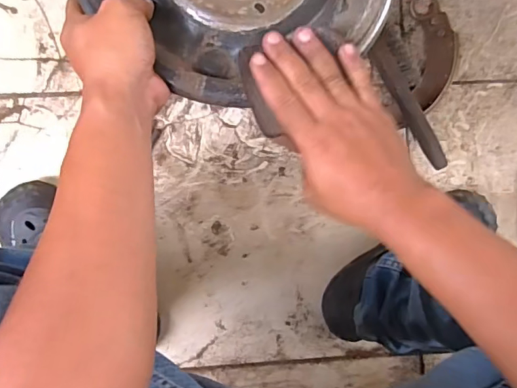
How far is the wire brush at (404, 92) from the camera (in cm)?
67.3
